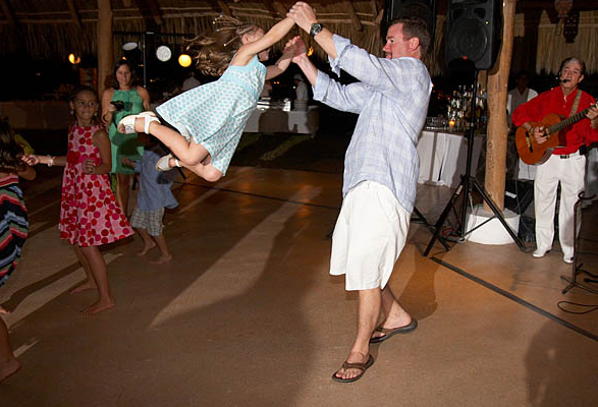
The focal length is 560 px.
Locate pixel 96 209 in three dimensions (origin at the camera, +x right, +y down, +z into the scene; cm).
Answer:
(-123, 3, 348)

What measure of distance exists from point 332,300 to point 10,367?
189 cm

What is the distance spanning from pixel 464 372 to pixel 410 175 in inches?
40.9

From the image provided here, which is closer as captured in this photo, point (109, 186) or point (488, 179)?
point (109, 186)

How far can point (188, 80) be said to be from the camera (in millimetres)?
11281

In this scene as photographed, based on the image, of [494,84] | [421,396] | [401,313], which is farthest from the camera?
[494,84]

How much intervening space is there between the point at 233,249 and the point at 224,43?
7.47 feet

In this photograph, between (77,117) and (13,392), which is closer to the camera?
(13,392)

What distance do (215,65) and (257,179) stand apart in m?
4.98

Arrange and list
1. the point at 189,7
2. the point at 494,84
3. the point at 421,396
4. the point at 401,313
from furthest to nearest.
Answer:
the point at 189,7, the point at 494,84, the point at 401,313, the point at 421,396

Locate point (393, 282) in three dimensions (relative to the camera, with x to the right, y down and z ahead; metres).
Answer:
(0.70, 0.58, 4.14)

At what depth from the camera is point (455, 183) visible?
7.66m

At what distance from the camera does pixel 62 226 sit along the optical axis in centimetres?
357

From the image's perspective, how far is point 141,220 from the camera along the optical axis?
4556mm

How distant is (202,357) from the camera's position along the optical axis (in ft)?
9.86

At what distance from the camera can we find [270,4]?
33.6ft

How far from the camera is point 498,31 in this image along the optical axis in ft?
14.9

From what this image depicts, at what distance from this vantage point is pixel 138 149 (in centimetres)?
574

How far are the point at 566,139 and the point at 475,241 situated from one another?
4.04 feet

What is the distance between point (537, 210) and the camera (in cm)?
471

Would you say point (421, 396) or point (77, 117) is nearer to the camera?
point (421, 396)

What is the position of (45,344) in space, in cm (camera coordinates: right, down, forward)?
(-139, 77, 316)

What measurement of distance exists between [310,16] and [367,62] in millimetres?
329
